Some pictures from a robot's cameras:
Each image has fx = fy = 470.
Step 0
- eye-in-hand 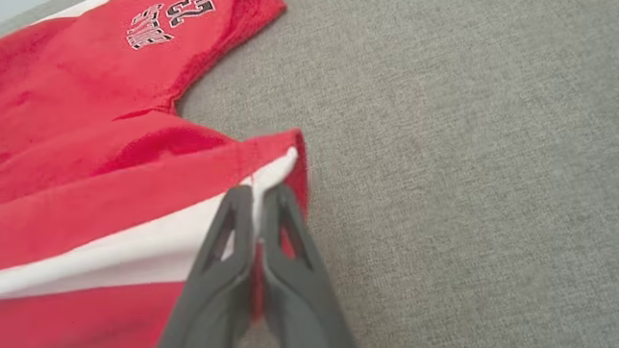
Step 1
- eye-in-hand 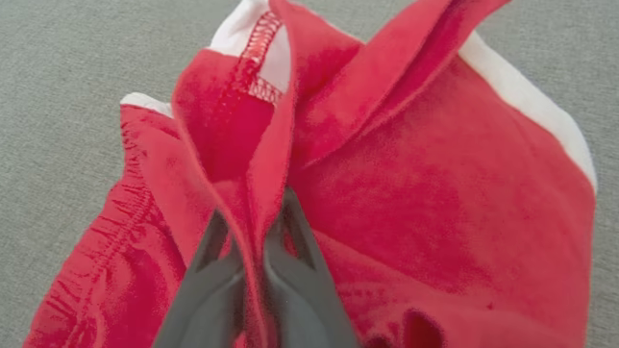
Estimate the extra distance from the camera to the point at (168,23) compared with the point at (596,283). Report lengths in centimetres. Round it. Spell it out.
Thirteen centimetres.

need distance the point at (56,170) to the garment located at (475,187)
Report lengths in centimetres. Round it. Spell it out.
Twenty-one centimetres.

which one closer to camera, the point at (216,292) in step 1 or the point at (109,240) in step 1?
The point at (216,292) in step 1.

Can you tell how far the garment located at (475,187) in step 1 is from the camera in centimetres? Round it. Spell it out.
Sixteen centimetres.

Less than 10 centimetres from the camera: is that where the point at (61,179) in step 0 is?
No.

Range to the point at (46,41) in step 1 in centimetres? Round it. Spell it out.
Thirty-one centimetres.

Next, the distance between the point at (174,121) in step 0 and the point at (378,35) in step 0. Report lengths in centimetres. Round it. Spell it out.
Twelve centimetres.

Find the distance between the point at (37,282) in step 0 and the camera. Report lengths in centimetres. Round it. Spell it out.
Fourteen centimetres.

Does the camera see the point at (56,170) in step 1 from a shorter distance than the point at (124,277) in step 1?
No.

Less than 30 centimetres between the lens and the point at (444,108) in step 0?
Yes.

